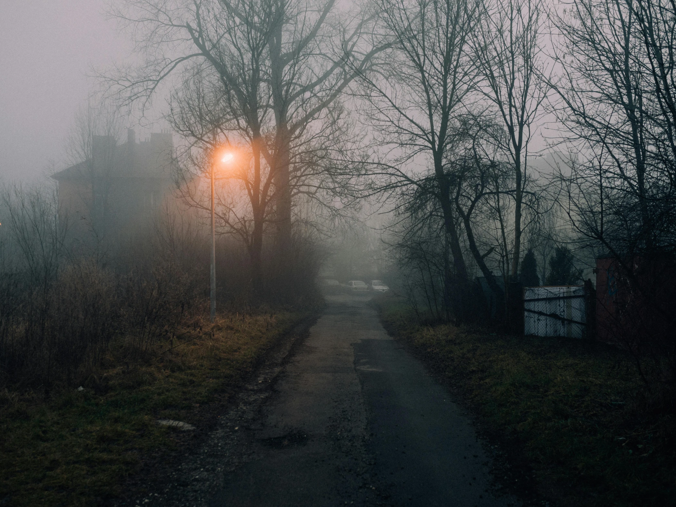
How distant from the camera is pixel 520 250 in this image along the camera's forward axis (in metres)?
13.0

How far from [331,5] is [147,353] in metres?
19.6

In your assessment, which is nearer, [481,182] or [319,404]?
[319,404]

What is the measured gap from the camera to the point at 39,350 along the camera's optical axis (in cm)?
633

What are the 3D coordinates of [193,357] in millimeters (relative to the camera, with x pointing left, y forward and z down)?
(3008, 8462, 2148)

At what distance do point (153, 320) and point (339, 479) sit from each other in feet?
21.2

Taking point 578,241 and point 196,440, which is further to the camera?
point 578,241

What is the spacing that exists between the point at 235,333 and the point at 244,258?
8.77m

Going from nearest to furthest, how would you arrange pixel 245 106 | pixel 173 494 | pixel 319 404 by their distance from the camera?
pixel 173 494
pixel 319 404
pixel 245 106

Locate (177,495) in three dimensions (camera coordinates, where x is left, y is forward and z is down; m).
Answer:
(1.44, 3.66, 2.17)

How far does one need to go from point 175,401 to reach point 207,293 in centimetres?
851

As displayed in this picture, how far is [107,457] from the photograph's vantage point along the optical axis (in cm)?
424

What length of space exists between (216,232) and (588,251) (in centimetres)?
1388

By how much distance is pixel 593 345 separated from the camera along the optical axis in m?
9.97

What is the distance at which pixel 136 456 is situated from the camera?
435 centimetres

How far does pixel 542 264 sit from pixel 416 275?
8.86m

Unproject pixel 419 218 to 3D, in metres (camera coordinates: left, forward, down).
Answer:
(-2.69, 13.61, -1.17)

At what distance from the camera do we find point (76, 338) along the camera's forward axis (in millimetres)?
6956

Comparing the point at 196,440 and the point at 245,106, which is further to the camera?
the point at 245,106

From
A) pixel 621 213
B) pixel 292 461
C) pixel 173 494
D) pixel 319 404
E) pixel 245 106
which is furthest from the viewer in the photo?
pixel 245 106

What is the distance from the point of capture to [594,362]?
26.1 feet

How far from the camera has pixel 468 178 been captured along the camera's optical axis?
12.7 metres

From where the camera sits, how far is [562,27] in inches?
231
